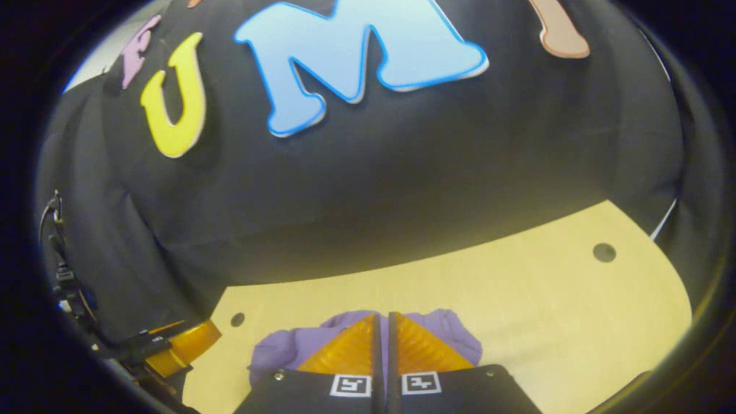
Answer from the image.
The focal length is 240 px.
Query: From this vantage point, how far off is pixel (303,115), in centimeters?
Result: Maybe 32.2 centimeters.
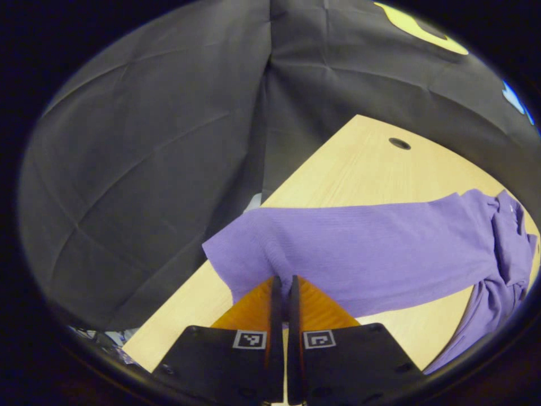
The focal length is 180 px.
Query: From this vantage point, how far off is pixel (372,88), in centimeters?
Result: Maybe 40.6 centimeters.
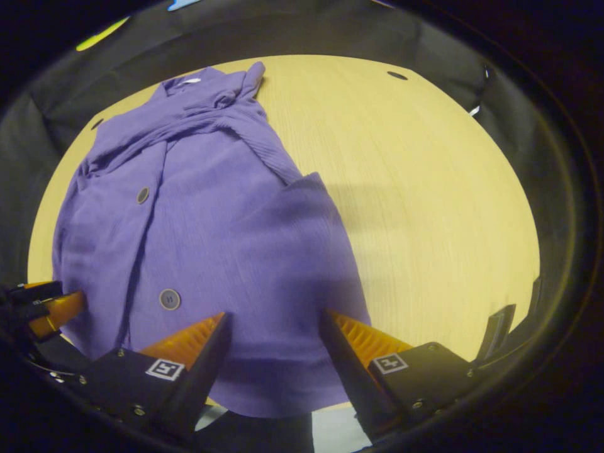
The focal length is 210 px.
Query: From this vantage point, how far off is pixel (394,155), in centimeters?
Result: Maybe 20.3 centimeters.
